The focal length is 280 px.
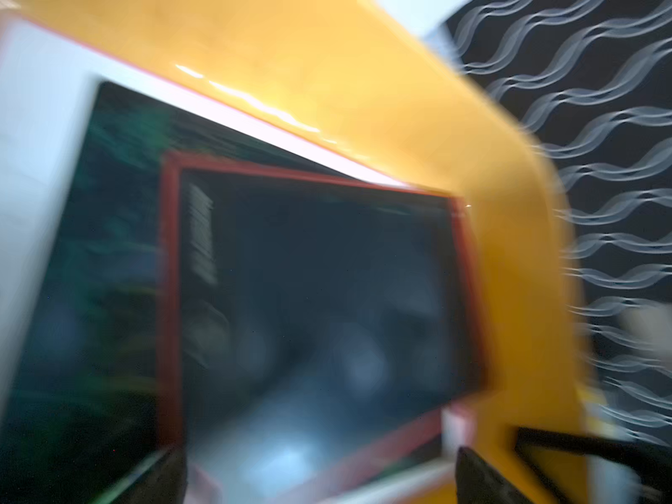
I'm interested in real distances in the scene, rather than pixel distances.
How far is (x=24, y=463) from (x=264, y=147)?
0.131 meters

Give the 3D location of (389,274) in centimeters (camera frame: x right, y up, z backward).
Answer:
(3.6, -1.4, -19.1)

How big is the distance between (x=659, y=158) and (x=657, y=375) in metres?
0.240

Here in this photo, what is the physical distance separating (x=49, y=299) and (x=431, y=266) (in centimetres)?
20.6

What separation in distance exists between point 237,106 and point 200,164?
1.39 inches

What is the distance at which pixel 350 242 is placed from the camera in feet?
0.578

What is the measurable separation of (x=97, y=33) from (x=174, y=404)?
5.09 inches

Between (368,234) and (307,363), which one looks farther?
(368,234)

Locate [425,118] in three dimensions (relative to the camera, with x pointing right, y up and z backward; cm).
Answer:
(5.5, 7.7, -17.4)

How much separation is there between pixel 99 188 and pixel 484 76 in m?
0.401

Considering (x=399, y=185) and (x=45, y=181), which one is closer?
(x=45, y=181)

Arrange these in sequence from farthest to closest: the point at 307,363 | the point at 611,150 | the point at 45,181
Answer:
the point at 611,150
the point at 307,363
the point at 45,181

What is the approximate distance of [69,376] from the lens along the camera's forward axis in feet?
0.280

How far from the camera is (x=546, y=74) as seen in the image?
31.0 centimetres

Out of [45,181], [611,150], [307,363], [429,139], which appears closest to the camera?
[45,181]

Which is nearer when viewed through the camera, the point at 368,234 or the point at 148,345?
the point at 148,345

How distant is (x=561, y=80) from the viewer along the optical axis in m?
0.305

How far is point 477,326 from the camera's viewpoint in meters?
0.234

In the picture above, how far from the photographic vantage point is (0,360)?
0.251ft

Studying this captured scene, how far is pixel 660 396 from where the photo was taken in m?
0.354

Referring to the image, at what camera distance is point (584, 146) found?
0.314 metres

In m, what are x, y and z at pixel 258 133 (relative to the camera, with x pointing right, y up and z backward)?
(-0.038, 0.055, -0.136)

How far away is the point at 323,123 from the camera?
156 mm
